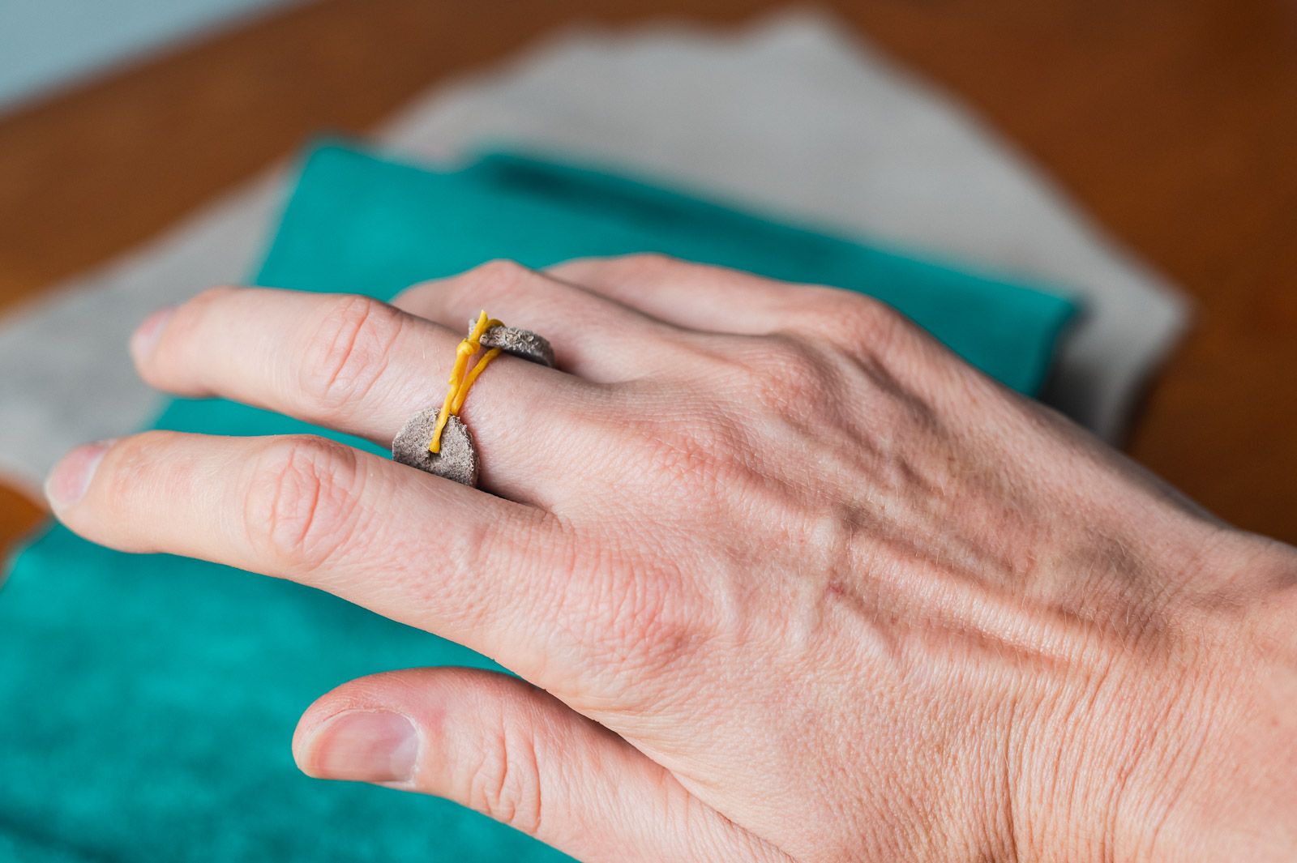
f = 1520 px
**Question:** How wide do my fingers need to spread to hold the round leather disc at (451, 447)? Tell me briefly.
**Answer:** 1.2 centimeters, roughly.

